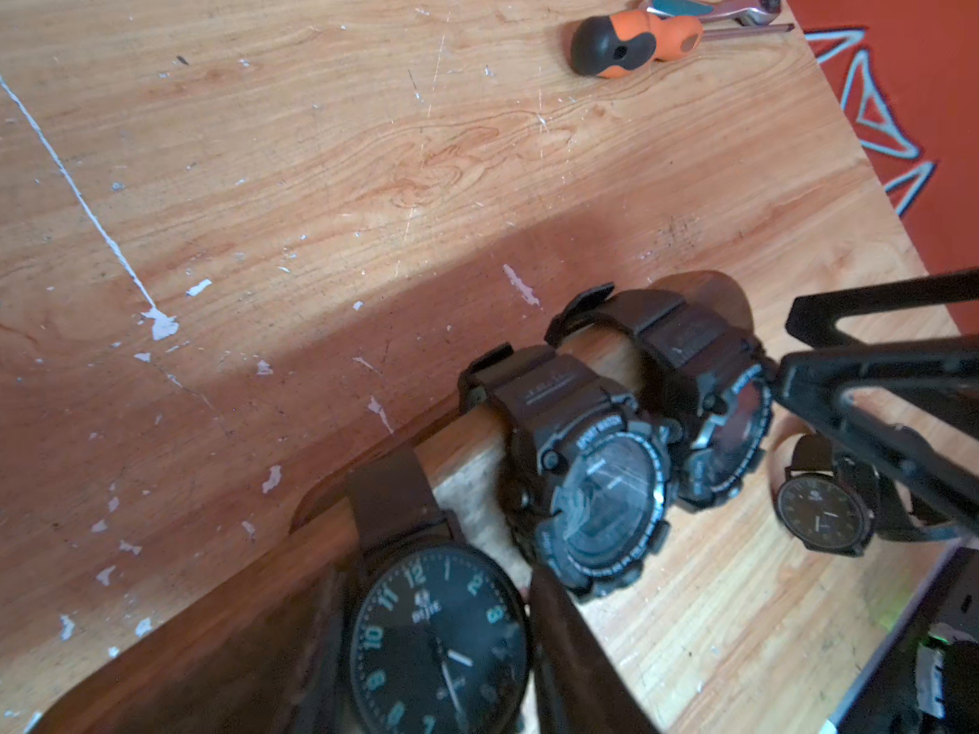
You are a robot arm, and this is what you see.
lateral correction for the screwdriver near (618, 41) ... right
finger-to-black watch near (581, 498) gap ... 4.3 cm
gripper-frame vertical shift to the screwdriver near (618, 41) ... up: 13.4 cm
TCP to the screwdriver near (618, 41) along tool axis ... 23.8 cm
